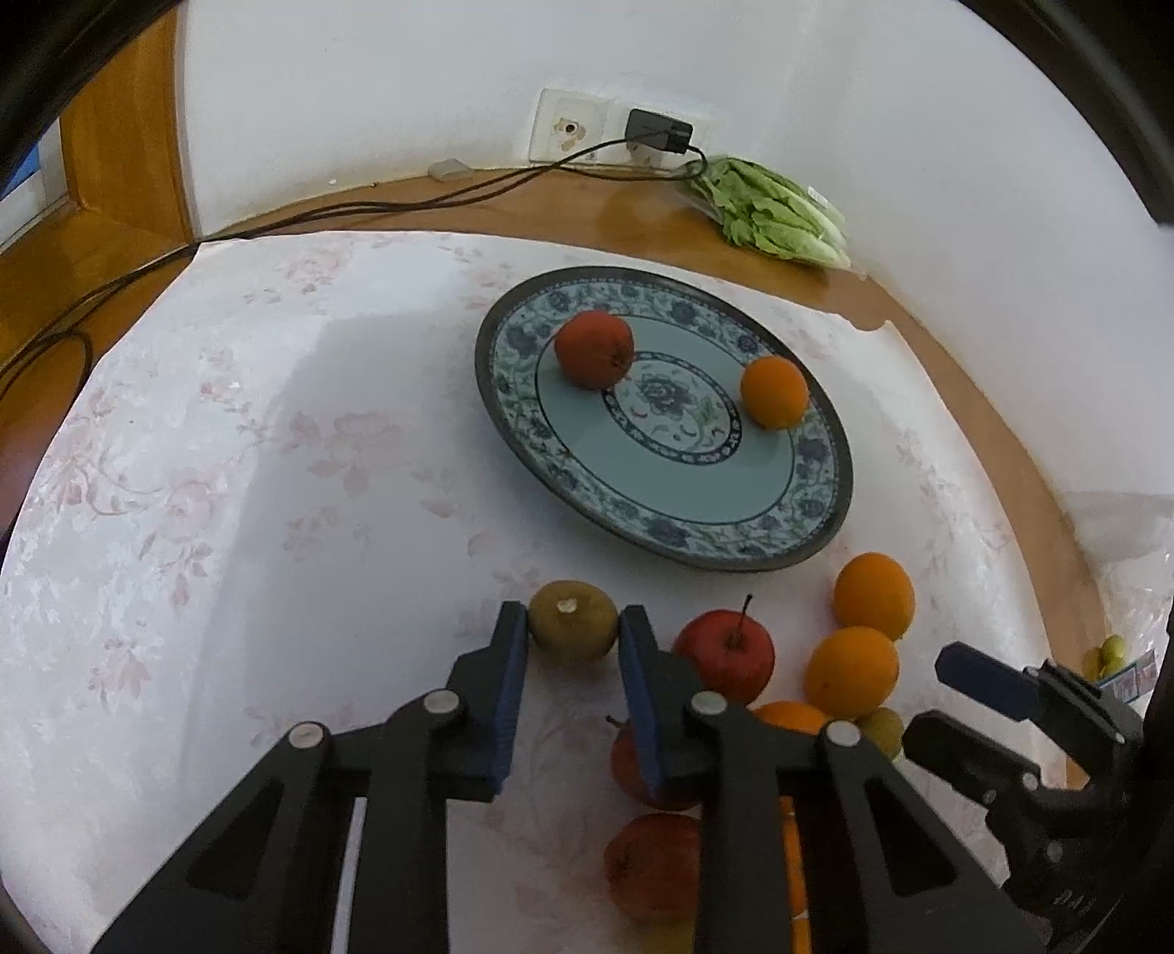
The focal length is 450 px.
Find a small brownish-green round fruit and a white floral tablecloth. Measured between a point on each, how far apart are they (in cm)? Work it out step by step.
Small brownish-green round fruit: at (573, 623), depth ≈ 11.2 cm
White floral tablecloth: at (219, 456), depth ≈ 13.2 cm
Difference in the image plane ≈ 14.1 cm
Depth difference = 13.2 − 11.2 = 2.0 cm
Distance = √(difference in the image plane² + depth difference²) = √(14.1² + 2.0²) = 14.2 cm
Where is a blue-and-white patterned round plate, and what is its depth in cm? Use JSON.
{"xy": [817, 540], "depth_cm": 15.2}
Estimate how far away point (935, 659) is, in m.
0.15
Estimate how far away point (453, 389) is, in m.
0.17
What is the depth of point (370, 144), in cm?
26.9
